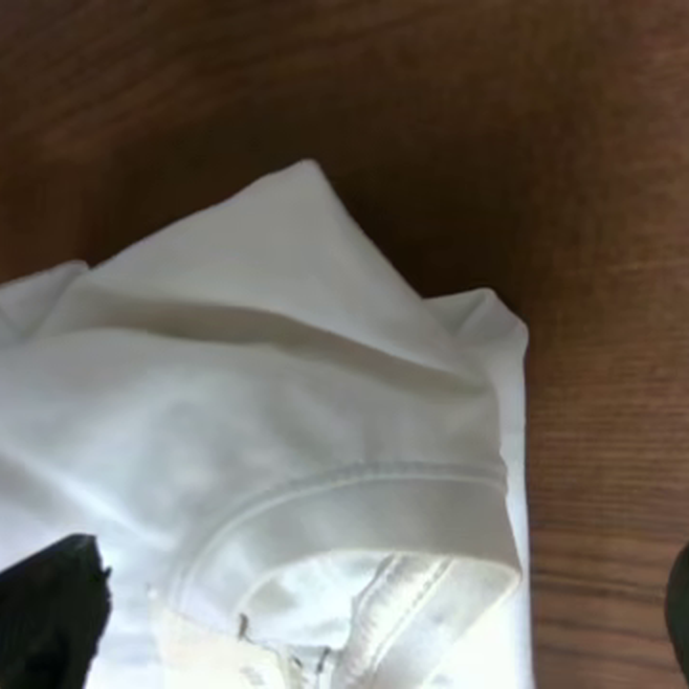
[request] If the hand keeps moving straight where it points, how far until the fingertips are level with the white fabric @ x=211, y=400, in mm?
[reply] 47 mm ahead.
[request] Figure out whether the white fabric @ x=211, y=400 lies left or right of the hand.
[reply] The white fabric @ x=211, y=400? left.
